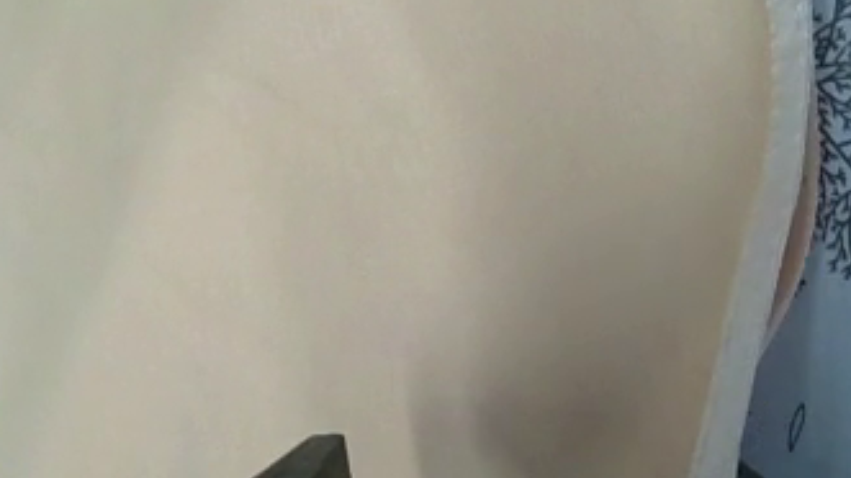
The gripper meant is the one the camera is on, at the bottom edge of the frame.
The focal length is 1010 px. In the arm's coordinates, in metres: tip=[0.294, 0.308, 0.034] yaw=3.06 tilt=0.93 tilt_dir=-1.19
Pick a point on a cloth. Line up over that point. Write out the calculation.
Cloth: pixel (325, 68)
Going straight down, the gripper lands at: (563, 442)
Gap right in the image ≈ -0.045 m
Gap up in the image ≈ 0.064 m
Image right, in the arm's axes = (cos(yaw), sin(yaw)) = (cos(3.06), sin(3.06)) = (-0.997, 0.082)
Image up, in the arm's axes = (-sin(yaw), cos(yaw)) = (-0.082, -0.997)
Move = gap right * image right + gap up * image up = -0.045 * (-0.997, 0.082) + 0.064 * (-0.082, -0.997) = (0.040, -0.067) m
New position = tip + move = (0.294, 0.308) + (0.040, -0.067) = (0.334, 0.241) m
Distance to move = sqrt(0.040^2 + (-0.067)^2) = 0.078 m
Already lined up (within 0.02 m)? 0.078 >= 0.02, so no
